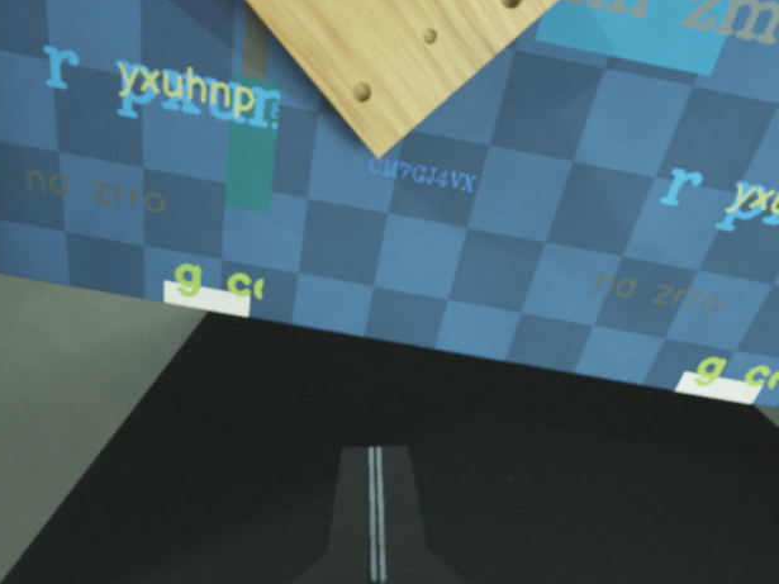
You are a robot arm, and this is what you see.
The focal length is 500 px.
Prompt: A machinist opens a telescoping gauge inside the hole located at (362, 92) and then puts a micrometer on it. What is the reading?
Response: approximately 0.9 cm

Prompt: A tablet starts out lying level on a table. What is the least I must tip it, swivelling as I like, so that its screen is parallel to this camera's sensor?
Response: approximately 24 deg

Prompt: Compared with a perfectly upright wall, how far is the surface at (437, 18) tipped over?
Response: approximately 90 deg

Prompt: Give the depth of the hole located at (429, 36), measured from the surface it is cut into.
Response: approximately 0.4 cm

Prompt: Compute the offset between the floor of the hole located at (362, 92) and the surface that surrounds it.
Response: approximately 0.7 cm

